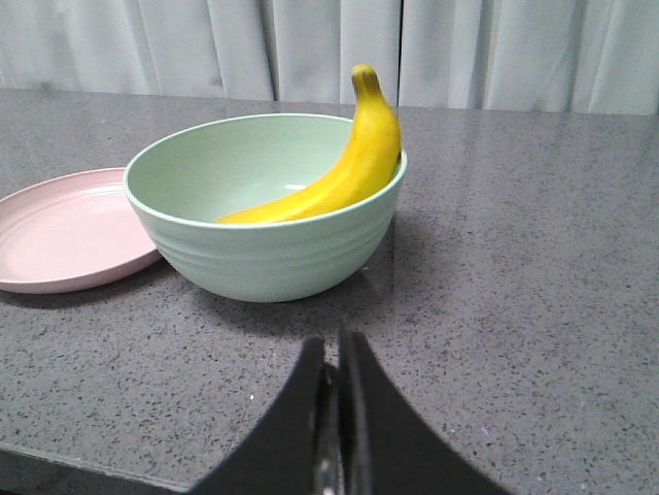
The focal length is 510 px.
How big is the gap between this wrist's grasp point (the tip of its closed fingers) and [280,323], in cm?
24.3

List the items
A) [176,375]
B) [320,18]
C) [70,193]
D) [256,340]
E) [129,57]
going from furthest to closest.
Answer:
[129,57]
[320,18]
[70,193]
[256,340]
[176,375]

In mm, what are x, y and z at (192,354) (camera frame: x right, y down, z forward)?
(-88, 77, 333)

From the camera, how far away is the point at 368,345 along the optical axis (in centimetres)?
10.7

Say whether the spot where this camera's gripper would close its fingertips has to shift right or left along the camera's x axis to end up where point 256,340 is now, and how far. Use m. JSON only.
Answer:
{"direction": "left", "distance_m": 0.050}

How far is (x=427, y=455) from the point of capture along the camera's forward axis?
0.225ft

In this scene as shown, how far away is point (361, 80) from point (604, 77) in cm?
49.0

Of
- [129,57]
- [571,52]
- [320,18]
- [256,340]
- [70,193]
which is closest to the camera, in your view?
[256,340]

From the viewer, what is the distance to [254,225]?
0.286 meters

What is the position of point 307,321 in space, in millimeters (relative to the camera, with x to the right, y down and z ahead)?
(-13, 60, 357)

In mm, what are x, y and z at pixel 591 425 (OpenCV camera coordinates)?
(143, 102, 277)

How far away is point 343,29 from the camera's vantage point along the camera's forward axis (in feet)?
2.411

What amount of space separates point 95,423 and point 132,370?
4.0cm

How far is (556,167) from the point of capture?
56.4 cm

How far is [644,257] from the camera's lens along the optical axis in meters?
0.409

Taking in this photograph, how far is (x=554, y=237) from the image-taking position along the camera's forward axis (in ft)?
1.444

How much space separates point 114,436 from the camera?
0.922 ft

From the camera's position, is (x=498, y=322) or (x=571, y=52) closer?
(x=498, y=322)

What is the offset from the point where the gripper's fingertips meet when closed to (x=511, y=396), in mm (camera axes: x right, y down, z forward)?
(104, 61, 178)

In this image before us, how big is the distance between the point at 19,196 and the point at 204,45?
1.359 feet

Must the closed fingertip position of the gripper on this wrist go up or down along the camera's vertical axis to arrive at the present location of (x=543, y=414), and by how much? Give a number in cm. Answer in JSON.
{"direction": "down", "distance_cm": 6.7}

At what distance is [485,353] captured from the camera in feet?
1.065

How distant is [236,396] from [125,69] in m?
0.726

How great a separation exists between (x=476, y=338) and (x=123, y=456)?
8.74 inches

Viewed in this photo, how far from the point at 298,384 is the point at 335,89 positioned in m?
0.745

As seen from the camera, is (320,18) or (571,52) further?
(320,18)
